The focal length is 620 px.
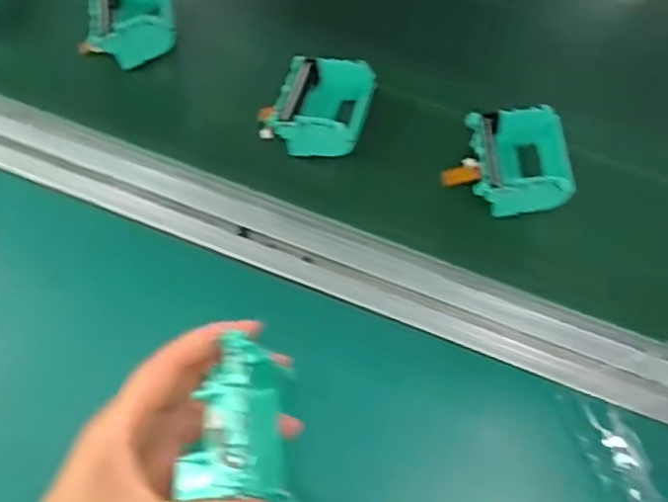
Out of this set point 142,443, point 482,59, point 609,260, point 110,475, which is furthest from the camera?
point 482,59

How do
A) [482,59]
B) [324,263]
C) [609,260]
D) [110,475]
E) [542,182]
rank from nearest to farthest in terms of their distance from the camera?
[110,475]
[542,182]
[324,263]
[609,260]
[482,59]

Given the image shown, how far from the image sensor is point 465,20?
2.522 feet

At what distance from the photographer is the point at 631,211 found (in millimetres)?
693

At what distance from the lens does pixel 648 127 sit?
68.9 cm

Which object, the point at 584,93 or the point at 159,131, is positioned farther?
the point at 584,93

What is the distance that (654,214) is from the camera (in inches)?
26.66

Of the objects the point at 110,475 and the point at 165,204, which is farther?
the point at 165,204

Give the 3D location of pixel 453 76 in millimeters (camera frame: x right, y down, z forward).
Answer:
(148, -217, 775)

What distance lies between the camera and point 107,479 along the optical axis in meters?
0.261

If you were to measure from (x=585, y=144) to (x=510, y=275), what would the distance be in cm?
17.6

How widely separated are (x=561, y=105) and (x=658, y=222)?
17.8cm

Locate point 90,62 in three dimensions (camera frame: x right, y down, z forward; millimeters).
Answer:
(-202, -156, 504)

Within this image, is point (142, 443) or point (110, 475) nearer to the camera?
point (110, 475)

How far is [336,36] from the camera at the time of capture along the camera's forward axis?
0.750 meters

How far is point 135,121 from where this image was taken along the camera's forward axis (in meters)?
0.463

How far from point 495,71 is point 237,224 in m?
0.461

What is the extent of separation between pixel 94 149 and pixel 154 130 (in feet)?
0.165

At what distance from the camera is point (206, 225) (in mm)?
455

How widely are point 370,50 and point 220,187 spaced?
15.46 inches

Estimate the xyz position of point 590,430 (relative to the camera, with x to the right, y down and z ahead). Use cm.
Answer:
(15.2, 10.6, 37.2)

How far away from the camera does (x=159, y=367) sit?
0.275 meters

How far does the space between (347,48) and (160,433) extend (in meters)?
0.580
